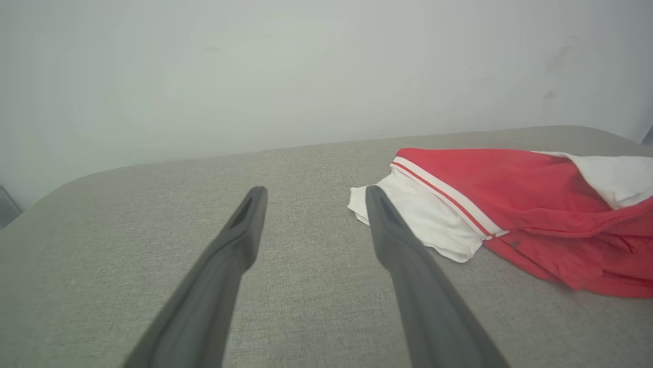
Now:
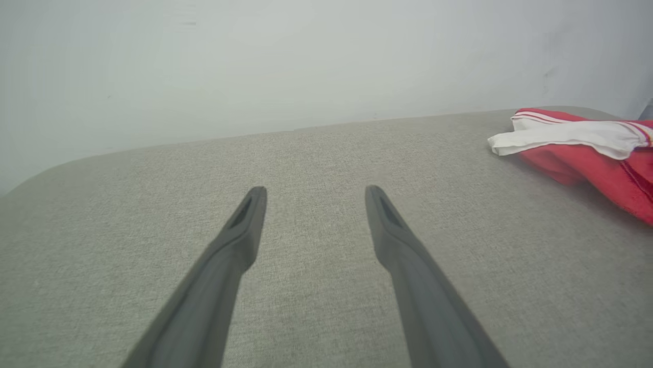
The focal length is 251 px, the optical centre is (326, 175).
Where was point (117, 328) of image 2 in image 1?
[147, 323]
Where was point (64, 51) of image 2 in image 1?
[95, 71]
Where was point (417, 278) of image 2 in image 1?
on the gripper
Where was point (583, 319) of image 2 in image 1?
[569, 326]
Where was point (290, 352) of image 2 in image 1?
[300, 347]
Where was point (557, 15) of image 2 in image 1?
[557, 38]
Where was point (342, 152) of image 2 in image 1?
[349, 168]
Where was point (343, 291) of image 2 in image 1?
[348, 295]
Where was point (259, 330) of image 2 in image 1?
[273, 327]
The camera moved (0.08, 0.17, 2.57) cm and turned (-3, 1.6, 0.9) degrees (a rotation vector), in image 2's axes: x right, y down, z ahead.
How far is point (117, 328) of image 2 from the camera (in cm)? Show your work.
In image 1: (147, 323)
Lens distortion: too large to triangulate
Estimated depth ~ 16.3 cm
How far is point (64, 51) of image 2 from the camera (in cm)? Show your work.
In image 1: (95, 71)
Lens distortion: too large to triangulate
Estimated depth ~ 42.8 cm
